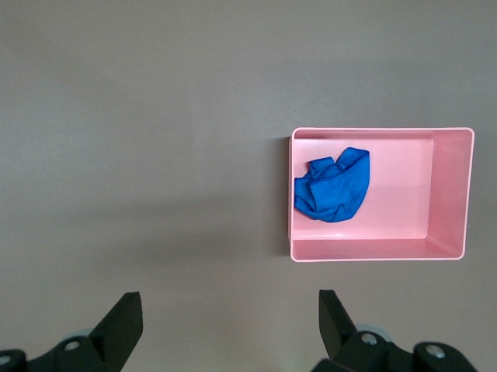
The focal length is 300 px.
what is distance of the blue cloth to the camera
(in centimetres) Digits only.

59.0

Distance, the pink bin at (451, 193) to the blue cloth at (334, 187) (centimetres)? Digits only.

22.3

Wider than 9.6 centimeters? I mean the blue cloth. (Y/N)

Y

